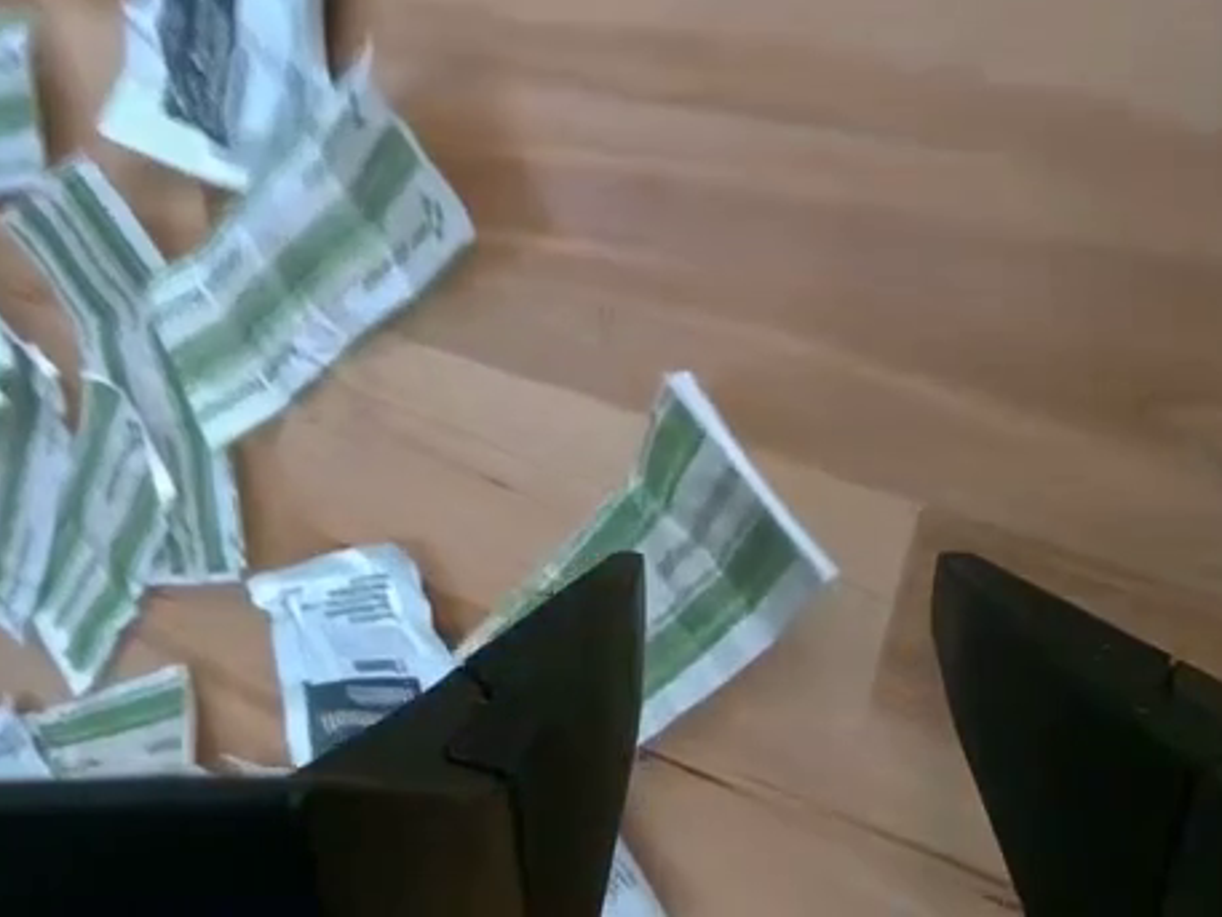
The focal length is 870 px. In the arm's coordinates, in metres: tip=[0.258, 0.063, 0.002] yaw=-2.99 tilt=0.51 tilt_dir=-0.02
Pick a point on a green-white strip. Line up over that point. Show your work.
Green-white strip: at (691, 557)
Where the gripper would land: (840, 550)
Gap right in the image ≈ -0.022 m
Gap up in the image ≈ -0.005 m
Image right, in the arm's axes = (cos(yaw), sin(yaw)) = (cos(-2.99), sin(-2.99)) = (-0.989, -0.151)
Image up, in the arm's axes = (-sin(yaw), cos(yaw)) = (0.151, -0.989)
Move = gap right × image right + gap up × image up = -0.022 × (-0.989, -0.151) + (-0.005) × (0.151, -0.989) = (0.021, 0.008) m
New position = tip + move = (0.258, 0.063) + (0.021, 0.008) = (0.279, 0.071) m
Length of the move = √(0.021² + 0.008²) = 0.022 m
Lined up before moving (within 0.02 m)? 0.022 ≥ 0.02, so no
